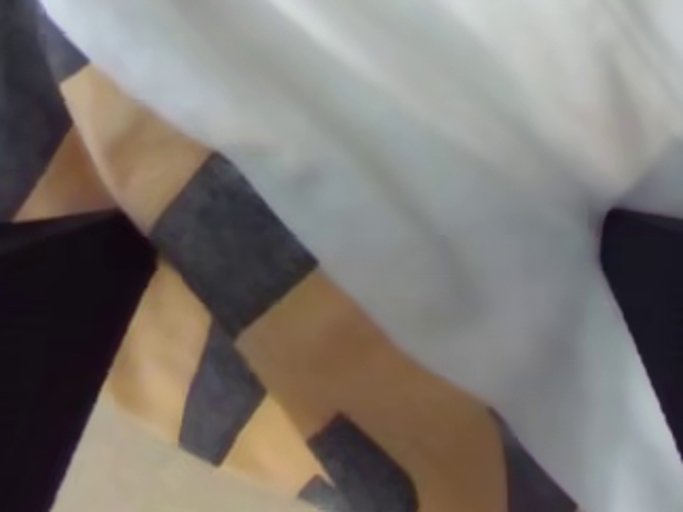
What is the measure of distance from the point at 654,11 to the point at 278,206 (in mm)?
58

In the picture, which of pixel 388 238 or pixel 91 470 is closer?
pixel 388 238

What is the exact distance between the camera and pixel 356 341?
0.105 m

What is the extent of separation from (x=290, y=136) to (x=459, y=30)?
28mm

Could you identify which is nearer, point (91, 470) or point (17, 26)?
point (17, 26)

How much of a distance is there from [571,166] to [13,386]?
0.259 ft

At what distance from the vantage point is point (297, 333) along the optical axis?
0.340 feet

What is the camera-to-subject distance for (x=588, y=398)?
0.111 m

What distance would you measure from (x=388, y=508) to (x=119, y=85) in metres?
0.074

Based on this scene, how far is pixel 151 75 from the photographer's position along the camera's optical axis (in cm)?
9.8

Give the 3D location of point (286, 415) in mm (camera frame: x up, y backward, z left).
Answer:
(-24, -107, 8)

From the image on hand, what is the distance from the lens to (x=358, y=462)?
0.106 m

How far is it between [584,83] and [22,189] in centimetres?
9.2

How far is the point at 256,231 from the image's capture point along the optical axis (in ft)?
0.331

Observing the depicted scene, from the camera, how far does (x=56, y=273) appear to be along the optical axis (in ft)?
0.273

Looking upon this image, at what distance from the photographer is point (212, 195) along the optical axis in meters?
0.101

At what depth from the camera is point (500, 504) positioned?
11.2cm

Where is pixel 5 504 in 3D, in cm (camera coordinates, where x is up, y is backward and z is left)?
(-3.2, -7.6, 3.9)

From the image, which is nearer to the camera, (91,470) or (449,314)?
(449,314)

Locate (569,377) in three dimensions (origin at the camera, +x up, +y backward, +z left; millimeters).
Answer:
(-20, -110, -35)

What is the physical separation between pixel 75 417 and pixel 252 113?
4.9cm
